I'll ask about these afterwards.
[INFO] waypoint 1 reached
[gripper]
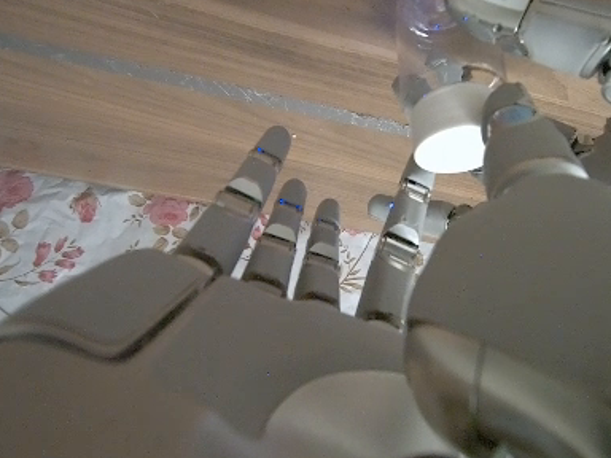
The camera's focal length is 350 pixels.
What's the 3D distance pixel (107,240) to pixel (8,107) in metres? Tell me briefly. The Euclidean distance from pixel (107,240) to pixel (8,107) measures 0.194 m.
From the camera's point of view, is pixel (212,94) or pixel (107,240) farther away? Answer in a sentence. Of pixel (107,240) and pixel (212,94), the one sitting further away is pixel (107,240).
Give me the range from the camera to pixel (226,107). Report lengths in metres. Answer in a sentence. The estimated depth of pixel (226,107) from the camera is 0.352 m.
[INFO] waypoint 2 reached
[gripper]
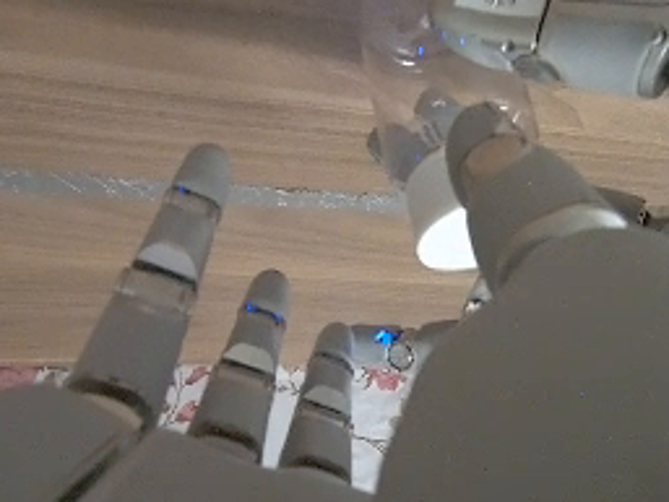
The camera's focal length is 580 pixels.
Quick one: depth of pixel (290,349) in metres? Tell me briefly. The photo places pixel (290,349) at a depth of 0.566 m.
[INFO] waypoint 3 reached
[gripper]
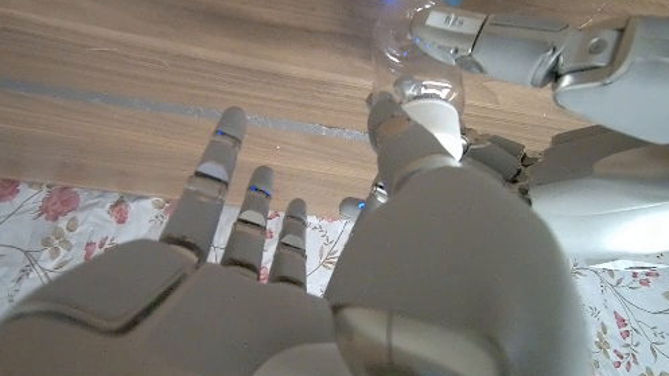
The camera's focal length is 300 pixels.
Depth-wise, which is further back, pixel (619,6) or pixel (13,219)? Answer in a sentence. Comparing how far pixel (619,6) and pixel (13,219) are from the camera, the farther is pixel (13,219).
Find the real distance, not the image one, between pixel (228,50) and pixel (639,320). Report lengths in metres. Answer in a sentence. The real-world distance between pixel (228,50) and pixel (639,320) is approximately 0.989 m.
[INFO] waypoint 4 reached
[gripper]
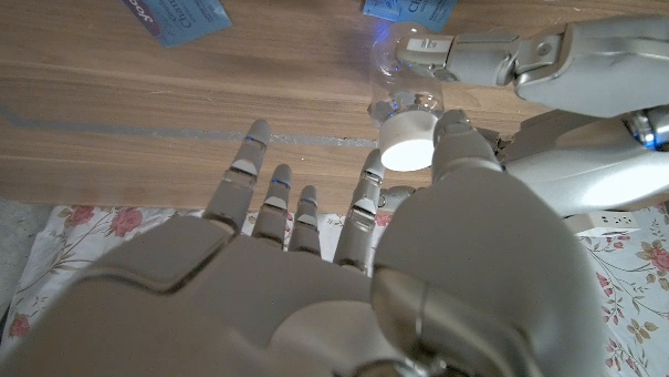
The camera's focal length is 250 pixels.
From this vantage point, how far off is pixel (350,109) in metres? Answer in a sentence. From the viewpoint of this photo, pixel (350,109) is 0.313 m away.
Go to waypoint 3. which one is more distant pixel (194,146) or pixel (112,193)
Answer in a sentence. When pixel (194,146) and pixel (112,193) are compared by camera distance, the farther is pixel (112,193).
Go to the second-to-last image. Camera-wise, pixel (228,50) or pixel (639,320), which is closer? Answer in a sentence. Of pixel (228,50) and pixel (639,320), the one in front from the camera's view is pixel (228,50).
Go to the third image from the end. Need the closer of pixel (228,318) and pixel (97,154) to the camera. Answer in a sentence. Of pixel (228,318) and pixel (97,154), the lower depth value goes to pixel (97,154).
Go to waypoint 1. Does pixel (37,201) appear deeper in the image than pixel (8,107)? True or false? true
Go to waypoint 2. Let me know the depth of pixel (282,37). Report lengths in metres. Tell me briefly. In camera coordinates, pixel (282,37) has a depth of 0.285 m.
